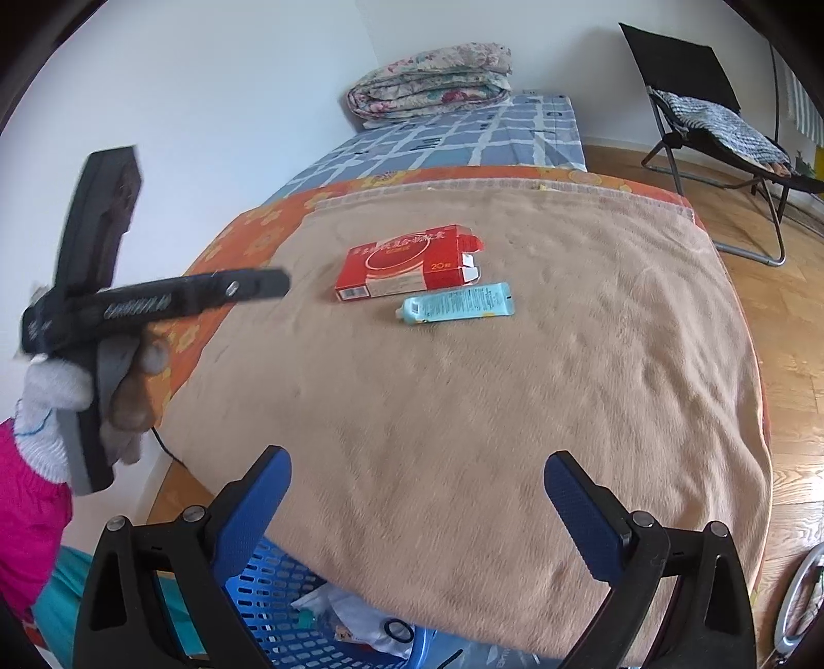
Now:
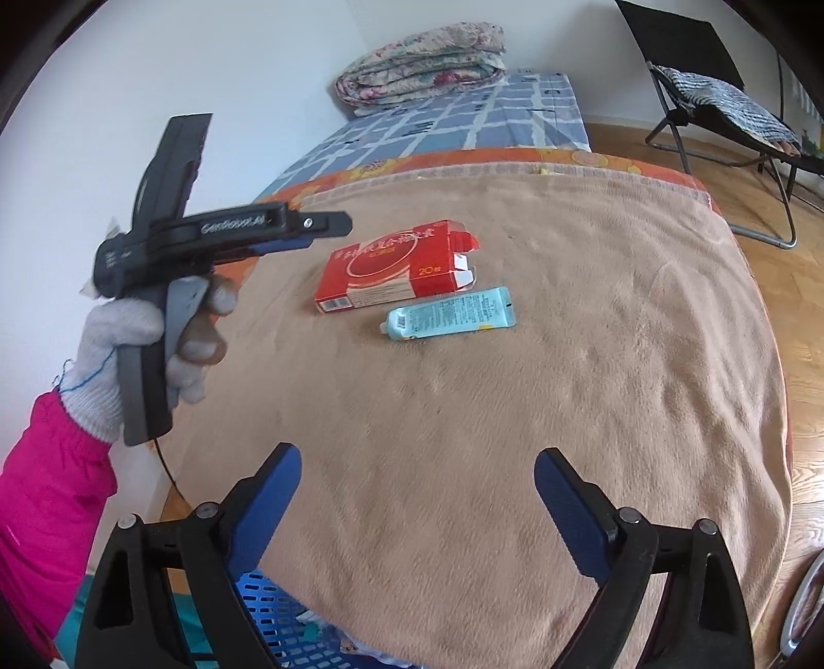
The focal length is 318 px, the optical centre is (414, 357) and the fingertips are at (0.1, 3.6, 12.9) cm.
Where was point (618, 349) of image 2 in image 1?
[603, 335]
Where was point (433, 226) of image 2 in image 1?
[444, 229]
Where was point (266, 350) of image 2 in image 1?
[284, 333]
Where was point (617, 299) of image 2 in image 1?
[603, 295]
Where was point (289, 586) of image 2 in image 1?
[297, 551]
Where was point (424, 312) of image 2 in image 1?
[435, 301]
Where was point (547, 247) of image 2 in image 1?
[543, 251]
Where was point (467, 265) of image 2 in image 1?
[473, 263]
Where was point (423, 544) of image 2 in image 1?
[433, 497]
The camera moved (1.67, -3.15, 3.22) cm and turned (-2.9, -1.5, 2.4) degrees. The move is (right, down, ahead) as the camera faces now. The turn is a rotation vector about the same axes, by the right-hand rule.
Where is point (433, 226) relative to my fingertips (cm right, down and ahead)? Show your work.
Same point in image 1: (444, 229)
Lens distortion: small
Without the rotation = (444, 229) rotated by (2.9, 1.5, -2.4) degrees = (447, 208)
Parallax in y = 208 - 226 = -18 px
Pixels from centre = 208 - 357 = -149 px
Depth = (focal length * move down - pixels from centre * move ahead) / parallax = (318 * (-3.15) - (-149) * 3.22) / (-18) = (-1001.7 - (-479.78)) / (-18) = -521.92 / (-18) = 29.0 cm
Right of the camera ~ 1.9 cm
Down from the camera ~ -12.7 cm
Offset = (right, down, depth) - fingertips = (1.9, -12.7, 29.0) - (0.1, 3.6, 12.9) = (1.8, -16.3, 16.1) cm
Is that point where the fingertips would close? no
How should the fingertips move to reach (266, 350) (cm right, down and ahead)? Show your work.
Same point in image 1: (284, 333)
Lens distortion: small
Without the rotation = (284, 333) rotated by (2.9, 1.5, -2.4) degrees = (292, 322)
Parallax in y = 322 - 350 = -28 px
Pixels from centre = 322 - 357 = -35 px
Depth = (focal length * move down - pixels from centre * move ahead) / parallax = (318 * (-3.15) - (-35) * 3.22) / (-28) = (-1001.7 - (-112.7)) / (-28) = -889 / (-28) = 31.8 cm
Right of the camera ~ -16.1 cm
Down from the camera ~ -0.7 cm
Offset = (right, down, depth) - fingertips = (-16.1, -0.7, 31.8) - (0.1, 3.6, 12.9) = (-16.2, -4.3, 18.9) cm
Is that point where the fingertips would close? no
